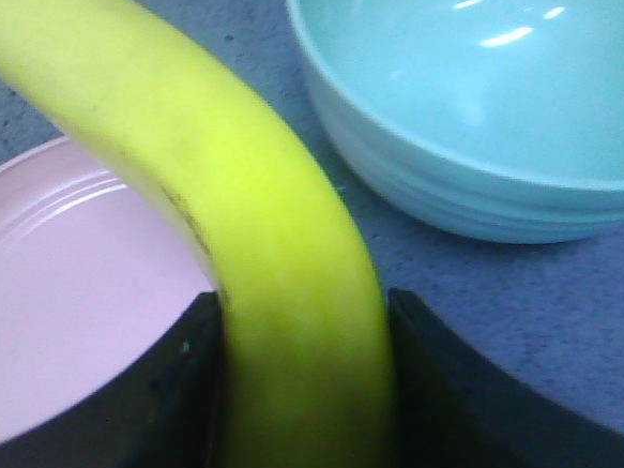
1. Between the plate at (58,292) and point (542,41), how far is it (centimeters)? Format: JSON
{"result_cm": 27.5}
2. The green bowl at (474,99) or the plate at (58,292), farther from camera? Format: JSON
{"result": "green bowl"}
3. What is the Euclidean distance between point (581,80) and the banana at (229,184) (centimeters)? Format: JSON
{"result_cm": 24.9}
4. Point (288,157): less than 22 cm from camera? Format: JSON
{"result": true}
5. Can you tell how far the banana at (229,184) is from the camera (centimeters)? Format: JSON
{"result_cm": 9.7}
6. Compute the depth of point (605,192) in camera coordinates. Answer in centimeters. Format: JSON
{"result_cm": 15.2}
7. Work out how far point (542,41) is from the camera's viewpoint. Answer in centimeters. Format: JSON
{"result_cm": 28.6}
